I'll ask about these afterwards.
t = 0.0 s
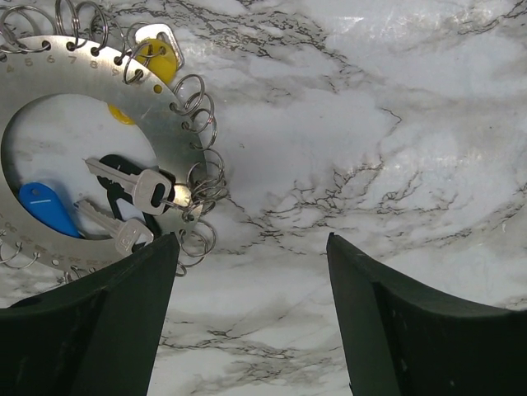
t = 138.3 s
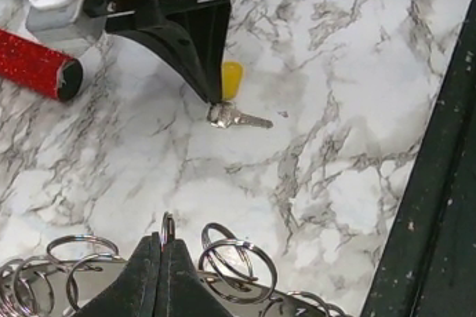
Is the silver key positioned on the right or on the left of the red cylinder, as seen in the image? right
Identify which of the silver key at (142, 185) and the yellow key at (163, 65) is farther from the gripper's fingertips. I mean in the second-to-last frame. the yellow key
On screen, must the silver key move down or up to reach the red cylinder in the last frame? up
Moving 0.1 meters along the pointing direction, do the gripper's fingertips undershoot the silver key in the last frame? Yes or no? yes
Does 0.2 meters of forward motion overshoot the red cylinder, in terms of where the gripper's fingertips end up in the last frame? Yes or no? no
